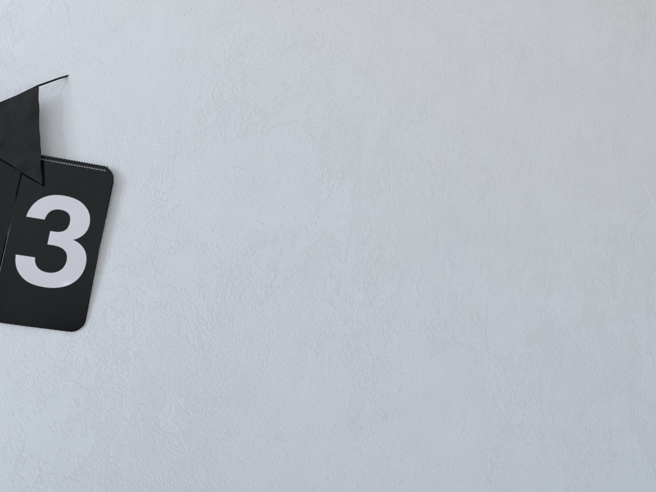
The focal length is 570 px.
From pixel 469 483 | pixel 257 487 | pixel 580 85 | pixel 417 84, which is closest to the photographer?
pixel 257 487

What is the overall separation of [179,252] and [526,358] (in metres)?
0.73

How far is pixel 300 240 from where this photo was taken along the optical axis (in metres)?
1.11

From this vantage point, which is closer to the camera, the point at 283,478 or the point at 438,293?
the point at 283,478

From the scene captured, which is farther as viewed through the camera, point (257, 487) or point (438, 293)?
point (438, 293)

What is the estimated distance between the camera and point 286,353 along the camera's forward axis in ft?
3.51

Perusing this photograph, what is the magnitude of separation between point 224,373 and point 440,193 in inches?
22.4

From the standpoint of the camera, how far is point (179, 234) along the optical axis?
1.06 meters

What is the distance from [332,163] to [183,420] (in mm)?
565

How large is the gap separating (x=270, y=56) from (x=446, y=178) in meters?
0.44

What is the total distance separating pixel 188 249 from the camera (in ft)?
3.48

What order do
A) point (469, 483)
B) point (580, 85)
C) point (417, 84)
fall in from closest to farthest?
1. point (469, 483)
2. point (417, 84)
3. point (580, 85)

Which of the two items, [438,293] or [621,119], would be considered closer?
[438,293]

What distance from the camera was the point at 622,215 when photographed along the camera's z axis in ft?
4.20

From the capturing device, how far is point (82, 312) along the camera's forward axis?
3.28ft

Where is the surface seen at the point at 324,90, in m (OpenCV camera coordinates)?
(-0.01, -0.33, 1.17)

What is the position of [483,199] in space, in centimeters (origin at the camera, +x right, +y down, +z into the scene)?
(33, -11, 121)

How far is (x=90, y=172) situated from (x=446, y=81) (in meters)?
0.75

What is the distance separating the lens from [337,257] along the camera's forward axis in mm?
1121

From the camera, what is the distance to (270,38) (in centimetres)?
116

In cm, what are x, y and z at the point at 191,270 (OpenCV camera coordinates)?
(-25, 4, 106)

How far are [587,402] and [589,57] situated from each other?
786 mm

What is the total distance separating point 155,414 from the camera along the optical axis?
100 cm
